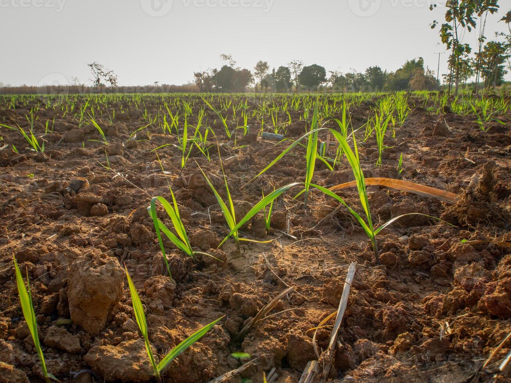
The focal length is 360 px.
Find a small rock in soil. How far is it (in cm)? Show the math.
Location: (61, 339)
Edge pixels: (46, 331), (81, 349)
Size in pixels = √((81 - 46)² + (349 - 331)²) = 39 px
Physical size ≈ 5.8 cm
Distance = focal length · physical size / size in pixels = 360 · 5.8 / 39 = 53.5 cm
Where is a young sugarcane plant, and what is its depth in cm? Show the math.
Location: (329, 192)
Edge pixels: (274, 160), (437, 218)
Size in pixels = √((437 - 274)² + (218 - 160)²) = 173 px
Physical size ≈ 34.3 cm
Distance = focal length · physical size / size in pixels = 360 · 34.3 / 173 = 71.4 cm
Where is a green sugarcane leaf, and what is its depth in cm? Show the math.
Location: (185, 344)
Edge pixels: (156, 367), (224, 315)
Size in pixels = √((224 - 156)² + (367 - 315)²) = 86 px
Physical size ≈ 11.2 cm
Distance = focal length · physical size / size in pixels = 360 · 11.2 / 86 = 46.9 cm
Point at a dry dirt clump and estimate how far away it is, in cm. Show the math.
Location: (93, 291)
Edge pixels: (88, 333), (99, 254)
Size in pixels = √((99 - 88)² + (333 - 254)²) = 80 px
Physical size ≈ 12.5 cm
Distance = focal length · physical size / size in pixels = 360 · 12.5 / 80 = 56.2 cm
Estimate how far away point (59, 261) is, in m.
0.723
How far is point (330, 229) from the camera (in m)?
0.945
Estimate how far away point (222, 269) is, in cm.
76.2
